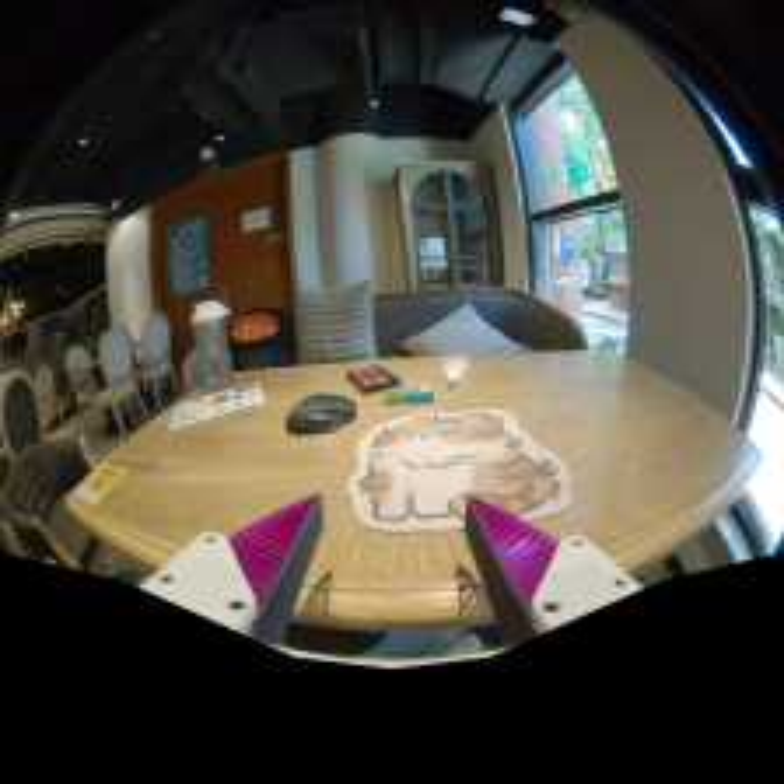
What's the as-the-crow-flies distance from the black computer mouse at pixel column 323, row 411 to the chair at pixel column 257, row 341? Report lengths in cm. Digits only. 110.9
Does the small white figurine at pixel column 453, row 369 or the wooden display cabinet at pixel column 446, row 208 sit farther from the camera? wooden display cabinet
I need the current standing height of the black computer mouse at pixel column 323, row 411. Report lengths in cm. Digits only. 3.3
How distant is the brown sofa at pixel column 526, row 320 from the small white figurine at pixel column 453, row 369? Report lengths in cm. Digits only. 111.7
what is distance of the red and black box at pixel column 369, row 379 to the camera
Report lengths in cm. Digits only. 61.1
